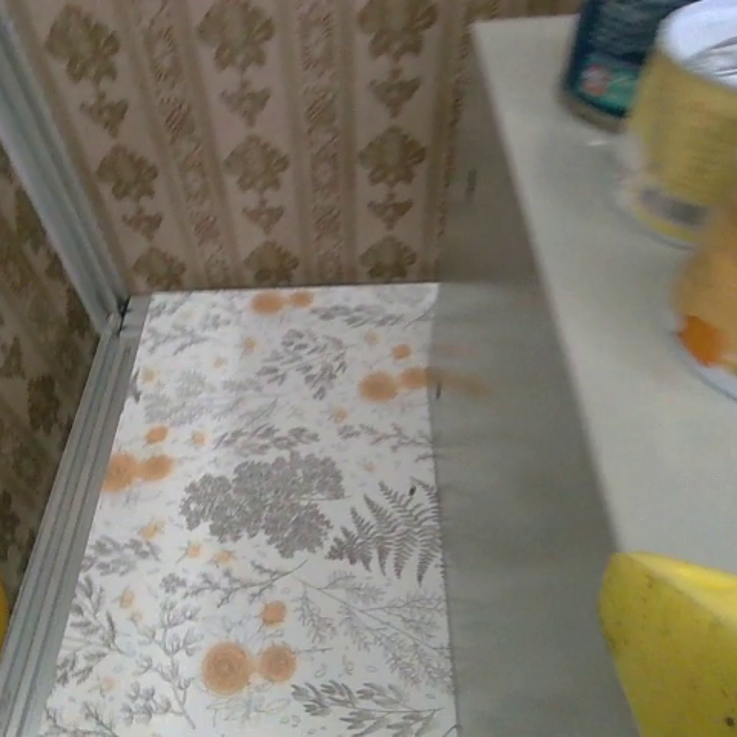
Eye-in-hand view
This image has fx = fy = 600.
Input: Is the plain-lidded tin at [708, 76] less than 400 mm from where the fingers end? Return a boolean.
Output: true
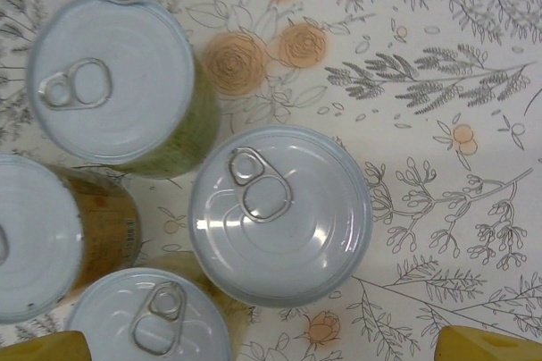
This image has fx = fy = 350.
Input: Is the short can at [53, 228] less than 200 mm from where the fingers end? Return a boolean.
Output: true
